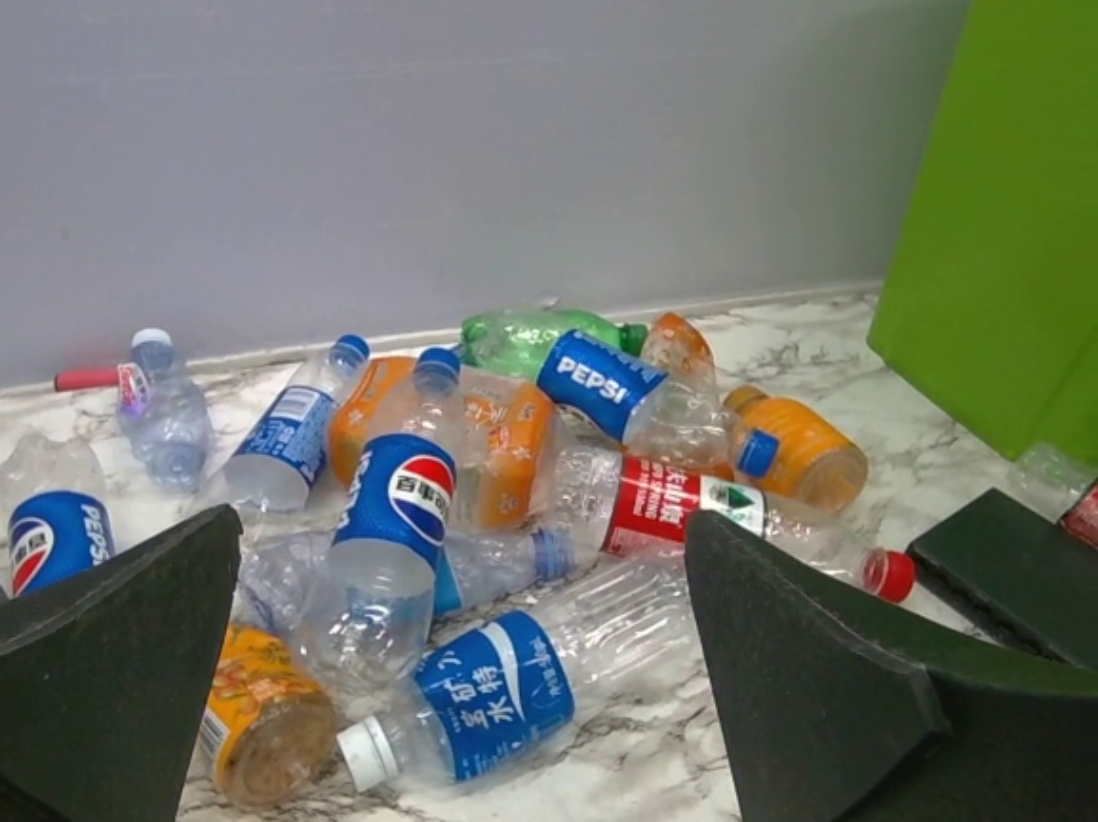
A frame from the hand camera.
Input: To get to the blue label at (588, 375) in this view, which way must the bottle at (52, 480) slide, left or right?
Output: right
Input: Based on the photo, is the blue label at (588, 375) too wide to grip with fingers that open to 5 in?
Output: No
